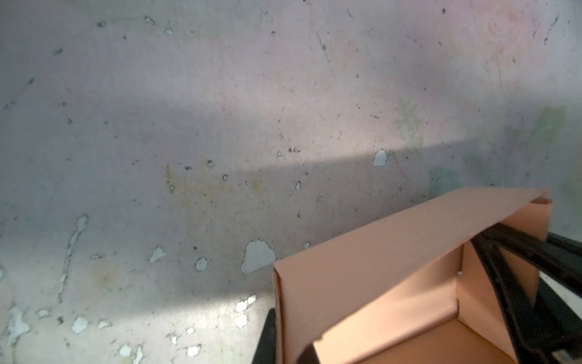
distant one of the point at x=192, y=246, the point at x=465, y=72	point at x=465, y=72
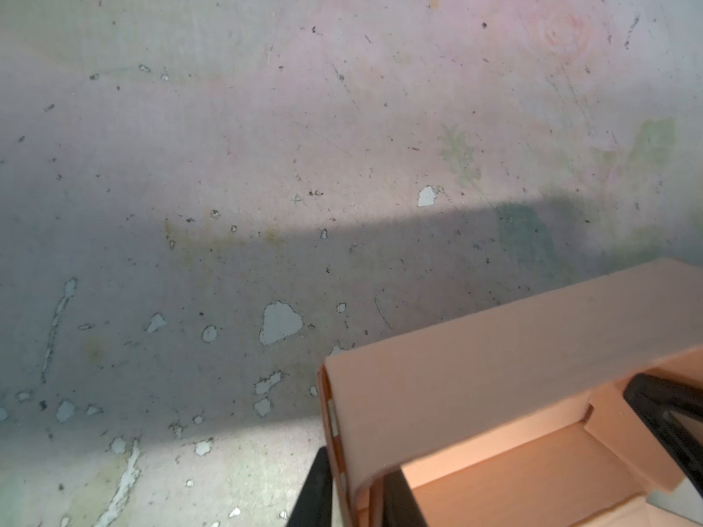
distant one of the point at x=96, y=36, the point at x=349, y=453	point at x=96, y=36
